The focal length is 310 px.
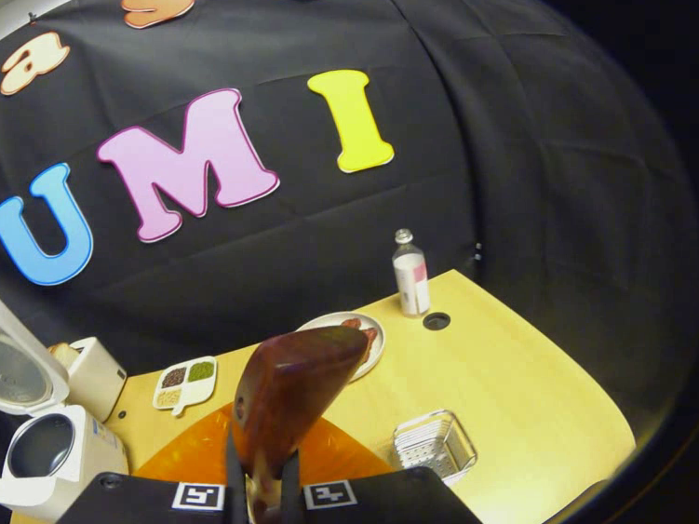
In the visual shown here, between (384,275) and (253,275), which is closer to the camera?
(253,275)

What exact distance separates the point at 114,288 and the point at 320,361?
0.76 meters

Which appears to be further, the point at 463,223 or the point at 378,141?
the point at 463,223

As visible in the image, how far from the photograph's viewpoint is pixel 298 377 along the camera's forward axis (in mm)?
68

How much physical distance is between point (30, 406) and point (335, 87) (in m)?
1.09

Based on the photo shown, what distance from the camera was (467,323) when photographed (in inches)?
22.32

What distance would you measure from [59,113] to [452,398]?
3.521 ft

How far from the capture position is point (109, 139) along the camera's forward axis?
1.516 feet

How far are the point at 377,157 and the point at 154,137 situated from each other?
55.8 centimetres

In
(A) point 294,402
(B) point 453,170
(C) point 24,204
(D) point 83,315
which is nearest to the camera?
(A) point 294,402

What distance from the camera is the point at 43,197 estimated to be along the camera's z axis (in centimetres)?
42.0

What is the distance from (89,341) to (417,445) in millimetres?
743

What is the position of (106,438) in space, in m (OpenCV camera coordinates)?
(-0.373, 0.345, 0.290)

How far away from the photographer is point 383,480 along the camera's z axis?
6.5cm

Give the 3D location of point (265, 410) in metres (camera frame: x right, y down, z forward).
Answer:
(-0.020, 0.045, 0.069)

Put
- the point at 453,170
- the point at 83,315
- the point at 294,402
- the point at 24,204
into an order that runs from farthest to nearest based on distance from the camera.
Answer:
the point at 453,170 > the point at 83,315 > the point at 24,204 > the point at 294,402

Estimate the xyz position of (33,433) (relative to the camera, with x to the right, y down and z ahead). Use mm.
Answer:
(-538, 374, 216)

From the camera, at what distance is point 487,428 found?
1.121 feet

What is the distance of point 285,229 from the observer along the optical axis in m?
0.71

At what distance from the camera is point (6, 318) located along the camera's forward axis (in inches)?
7.96

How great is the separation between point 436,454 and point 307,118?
784mm

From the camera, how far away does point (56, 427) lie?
0.839 ft

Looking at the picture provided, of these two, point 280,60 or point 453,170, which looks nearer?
point 280,60
